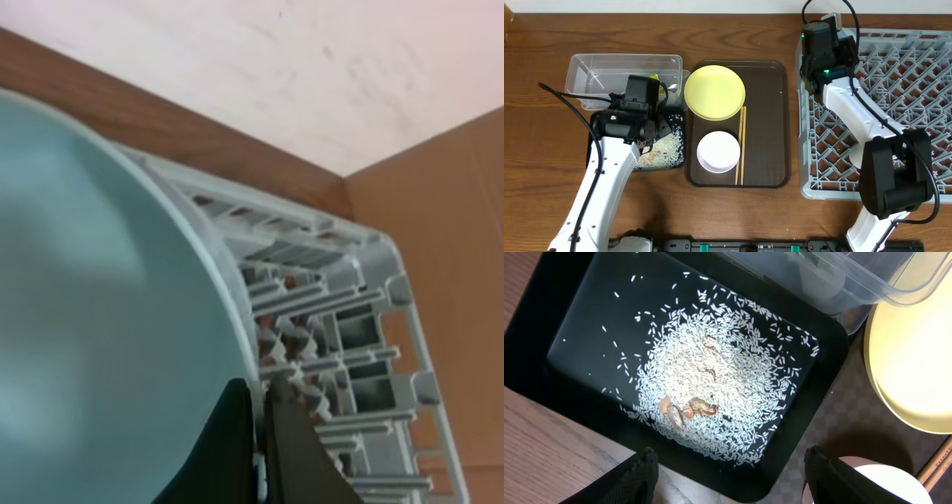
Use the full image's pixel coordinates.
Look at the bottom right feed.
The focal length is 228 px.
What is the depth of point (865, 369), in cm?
24.1
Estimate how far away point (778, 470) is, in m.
0.220
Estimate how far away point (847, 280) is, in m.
0.154
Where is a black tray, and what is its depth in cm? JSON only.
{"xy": [582, 315], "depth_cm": 23.0}
